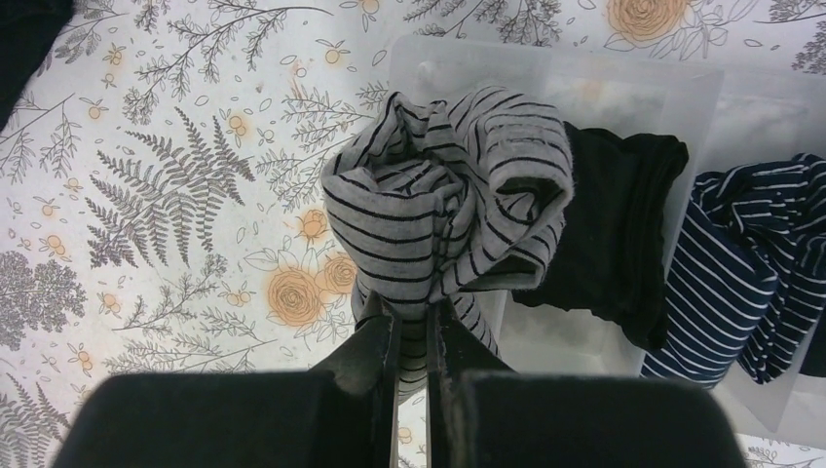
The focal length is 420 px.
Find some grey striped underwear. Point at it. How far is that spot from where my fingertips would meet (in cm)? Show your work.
Where the fingertips would meet: at (414, 290), depth ≈ 14.9 cm
Grey striped underwear: at (448, 182), depth ≈ 11.6 cm
Forward = object depth - fingertip depth = 11.6 - 14.9 = -3.3 cm
Right of the fingertips ≈ 0.9 cm
Down from the fingertips ≈ -3.4 cm
Straight-line distance = sqrt(forward^2 + right^2 + down^2) = sqrt((-3.3)^2 + 0.9^2 + (-3.4)^2) = 4.8 cm
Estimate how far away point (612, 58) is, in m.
0.233
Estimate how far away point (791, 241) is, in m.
0.187
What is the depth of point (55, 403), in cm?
35.5
